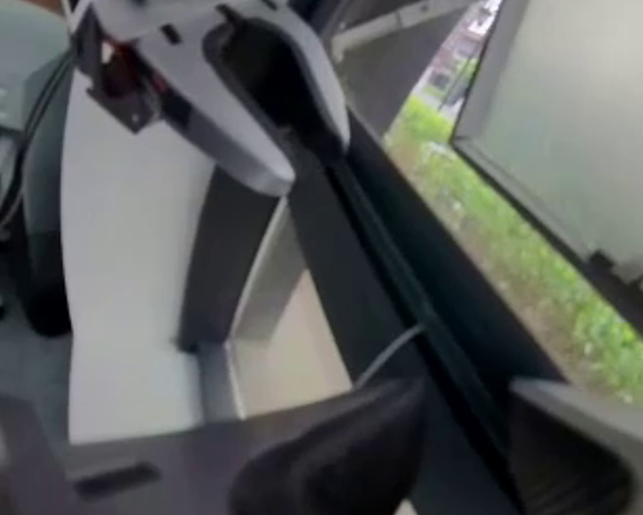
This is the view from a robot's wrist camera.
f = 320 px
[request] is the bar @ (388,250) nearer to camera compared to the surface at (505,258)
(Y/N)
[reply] Y.
